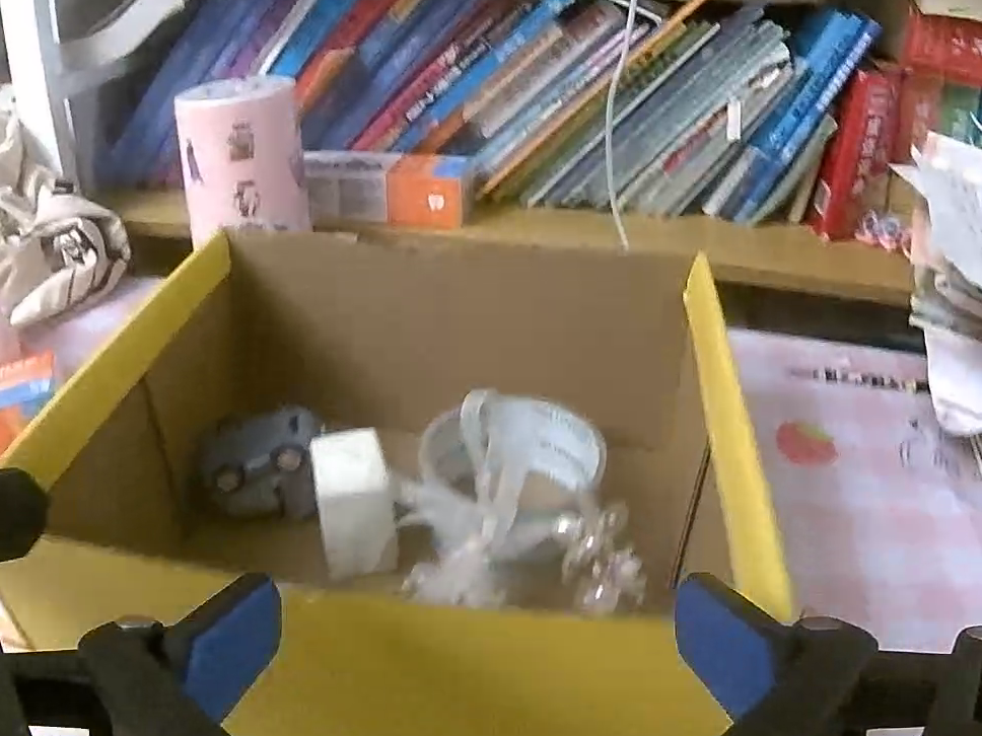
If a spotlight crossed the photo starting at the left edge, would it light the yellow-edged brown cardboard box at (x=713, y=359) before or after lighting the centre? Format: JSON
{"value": "after"}
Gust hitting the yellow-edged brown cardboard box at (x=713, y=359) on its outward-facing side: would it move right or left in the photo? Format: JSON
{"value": "left"}
